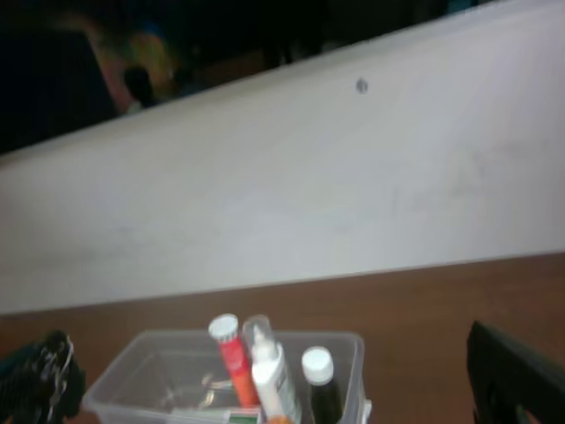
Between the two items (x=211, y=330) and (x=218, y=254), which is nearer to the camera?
(x=211, y=330)

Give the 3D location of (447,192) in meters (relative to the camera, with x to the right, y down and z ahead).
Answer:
(0.275, -0.032, 0.657)

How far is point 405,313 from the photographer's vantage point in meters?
0.597

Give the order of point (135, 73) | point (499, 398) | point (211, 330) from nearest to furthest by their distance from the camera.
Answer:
1. point (499, 398)
2. point (211, 330)
3. point (135, 73)

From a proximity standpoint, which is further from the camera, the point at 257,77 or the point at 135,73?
the point at 135,73

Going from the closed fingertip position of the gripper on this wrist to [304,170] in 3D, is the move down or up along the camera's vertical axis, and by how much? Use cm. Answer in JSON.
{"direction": "up", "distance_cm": 10.9}

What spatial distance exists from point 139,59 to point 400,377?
0.670 metres

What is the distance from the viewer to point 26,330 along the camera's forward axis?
844mm

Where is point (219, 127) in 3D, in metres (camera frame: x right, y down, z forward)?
(-0.115, -0.152, 0.685)

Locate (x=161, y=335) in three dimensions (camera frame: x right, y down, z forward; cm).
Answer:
(-16.9, 17.3, 52.4)

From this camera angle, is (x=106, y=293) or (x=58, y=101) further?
(x=106, y=293)

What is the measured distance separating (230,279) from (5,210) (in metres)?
0.558

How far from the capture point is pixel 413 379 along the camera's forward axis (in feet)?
1.566

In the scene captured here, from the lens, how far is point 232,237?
0.762 m

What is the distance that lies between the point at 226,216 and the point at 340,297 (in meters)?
0.264

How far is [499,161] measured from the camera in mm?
623

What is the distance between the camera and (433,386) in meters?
0.462

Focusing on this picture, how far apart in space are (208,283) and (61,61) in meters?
0.536

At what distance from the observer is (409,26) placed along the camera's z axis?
1.920ft

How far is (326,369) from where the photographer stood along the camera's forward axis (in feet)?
1.239

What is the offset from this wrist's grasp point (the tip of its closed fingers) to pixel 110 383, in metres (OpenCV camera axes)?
(-0.211, 0.183, 0.372)

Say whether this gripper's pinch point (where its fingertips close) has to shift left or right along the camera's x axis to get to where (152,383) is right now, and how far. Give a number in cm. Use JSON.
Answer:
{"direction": "left", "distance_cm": 17.9}

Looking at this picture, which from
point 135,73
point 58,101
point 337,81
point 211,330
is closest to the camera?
point 211,330

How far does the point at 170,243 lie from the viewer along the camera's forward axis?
793 millimetres

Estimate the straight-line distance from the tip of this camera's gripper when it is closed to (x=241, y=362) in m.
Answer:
0.378

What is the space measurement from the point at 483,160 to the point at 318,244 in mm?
308

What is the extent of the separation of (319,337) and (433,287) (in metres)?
0.286
